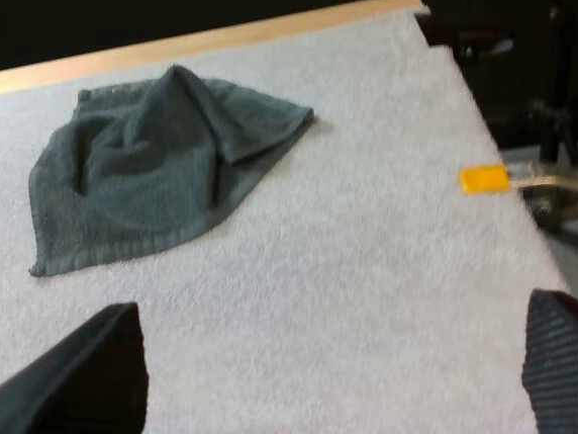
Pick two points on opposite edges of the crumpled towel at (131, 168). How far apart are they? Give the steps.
Physical size ≈ 24.7 cm
Opposite edges: (29, 196), (313, 119)
Apparent size = √((313 - 29)² + (196 - 119)²) = 294 px
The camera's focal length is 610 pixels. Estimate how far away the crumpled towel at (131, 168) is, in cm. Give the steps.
Depth = focal length · physical size / apparent size = 610 · 24.7 / 294 = 51.2 cm
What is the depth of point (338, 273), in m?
0.42
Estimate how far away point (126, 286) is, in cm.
45.2
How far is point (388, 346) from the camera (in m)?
0.38
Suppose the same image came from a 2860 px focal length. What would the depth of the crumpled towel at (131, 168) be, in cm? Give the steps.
Depth = focal length · physical size / apparent size = 2860 · 24.7 / 294 = 240.3 cm
